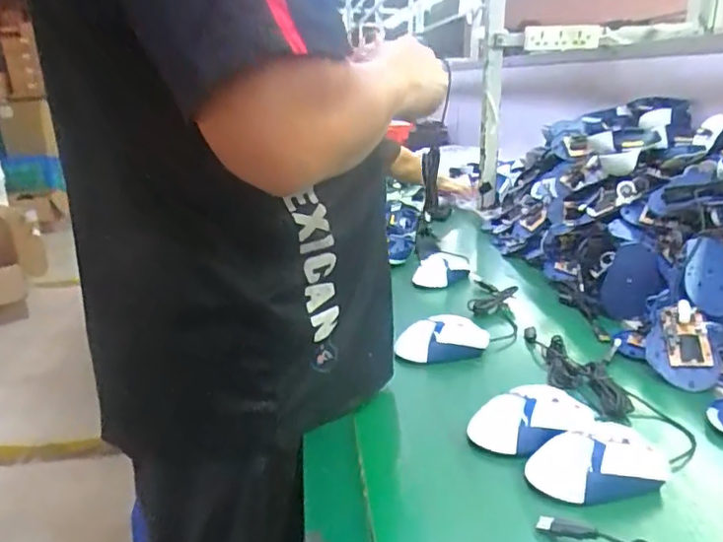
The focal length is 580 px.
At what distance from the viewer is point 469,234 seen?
157.3cm

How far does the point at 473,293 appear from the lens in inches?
40.86

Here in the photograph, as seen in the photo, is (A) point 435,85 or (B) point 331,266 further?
(A) point 435,85

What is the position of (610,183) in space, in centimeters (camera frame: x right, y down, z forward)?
(48.1, -16.9, 111.8)

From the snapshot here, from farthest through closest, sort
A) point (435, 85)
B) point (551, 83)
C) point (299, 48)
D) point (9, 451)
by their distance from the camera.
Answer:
point (551, 83), point (9, 451), point (435, 85), point (299, 48)

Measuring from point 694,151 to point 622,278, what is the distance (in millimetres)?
364

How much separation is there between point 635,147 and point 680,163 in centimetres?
10.3

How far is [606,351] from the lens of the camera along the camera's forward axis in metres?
0.78

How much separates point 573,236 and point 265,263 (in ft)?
2.41

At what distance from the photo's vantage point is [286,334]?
0.56 m

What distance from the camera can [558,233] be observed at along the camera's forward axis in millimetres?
1132

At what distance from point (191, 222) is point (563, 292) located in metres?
0.70

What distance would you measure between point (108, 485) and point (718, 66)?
2.14 m

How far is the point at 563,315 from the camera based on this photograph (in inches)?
36.64

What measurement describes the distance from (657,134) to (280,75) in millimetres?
977

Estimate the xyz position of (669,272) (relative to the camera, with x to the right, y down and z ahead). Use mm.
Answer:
(434, 2, 815)

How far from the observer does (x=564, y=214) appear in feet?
3.98

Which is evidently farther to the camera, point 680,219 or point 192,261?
point 680,219

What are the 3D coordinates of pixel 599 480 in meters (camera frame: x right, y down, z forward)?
(0.205, 0.181, 0.497)

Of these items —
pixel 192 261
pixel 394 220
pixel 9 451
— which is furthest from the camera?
pixel 9 451

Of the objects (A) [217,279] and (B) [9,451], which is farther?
(B) [9,451]

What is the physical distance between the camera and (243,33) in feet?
1.27

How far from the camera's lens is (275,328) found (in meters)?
0.56
